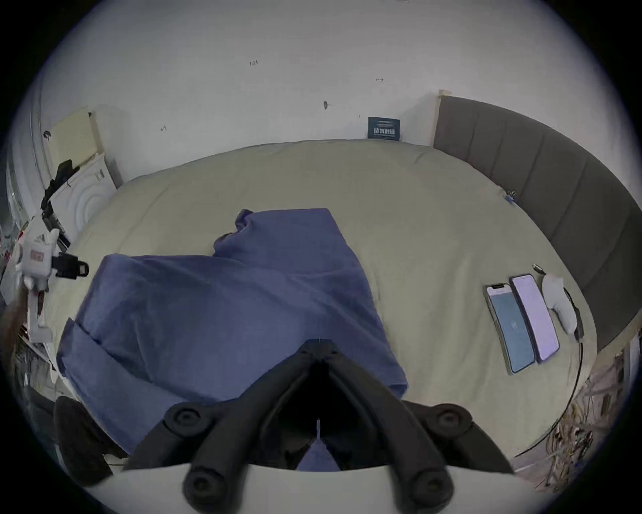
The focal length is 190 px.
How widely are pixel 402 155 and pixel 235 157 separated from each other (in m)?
0.683

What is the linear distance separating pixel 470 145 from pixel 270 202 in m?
0.769

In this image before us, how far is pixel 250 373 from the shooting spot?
0.485ft

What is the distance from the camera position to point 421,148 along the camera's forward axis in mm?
705

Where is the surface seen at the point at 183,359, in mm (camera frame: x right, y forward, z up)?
(-143, 145, -106)

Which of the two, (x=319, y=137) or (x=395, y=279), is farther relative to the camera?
(x=319, y=137)

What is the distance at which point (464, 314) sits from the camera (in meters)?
0.198

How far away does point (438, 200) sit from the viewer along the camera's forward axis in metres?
0.371

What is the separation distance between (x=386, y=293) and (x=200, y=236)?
339 millimetres

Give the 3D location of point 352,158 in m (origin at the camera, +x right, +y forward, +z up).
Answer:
(0.105, 0.568, 0.325)

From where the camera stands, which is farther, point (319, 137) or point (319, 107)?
point (319, 137)

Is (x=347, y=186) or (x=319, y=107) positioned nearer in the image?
(x=347, y=186)

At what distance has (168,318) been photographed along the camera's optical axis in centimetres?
16.7

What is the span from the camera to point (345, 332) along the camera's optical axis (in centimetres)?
17.3

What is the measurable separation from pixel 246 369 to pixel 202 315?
0.078 metres

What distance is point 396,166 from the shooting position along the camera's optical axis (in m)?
0.513

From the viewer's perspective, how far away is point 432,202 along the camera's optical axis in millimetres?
366

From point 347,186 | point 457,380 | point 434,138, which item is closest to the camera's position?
point 457,380

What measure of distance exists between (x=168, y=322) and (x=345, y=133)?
104.4 centimetres

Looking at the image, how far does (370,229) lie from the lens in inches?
12.23

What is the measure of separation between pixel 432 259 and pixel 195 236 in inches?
16.62

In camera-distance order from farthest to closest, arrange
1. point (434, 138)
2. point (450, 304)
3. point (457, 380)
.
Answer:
point (434, 138) → point (450, 304) → point (457, 380)

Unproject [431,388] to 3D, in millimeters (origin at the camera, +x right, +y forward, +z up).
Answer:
(116, 146, -138)
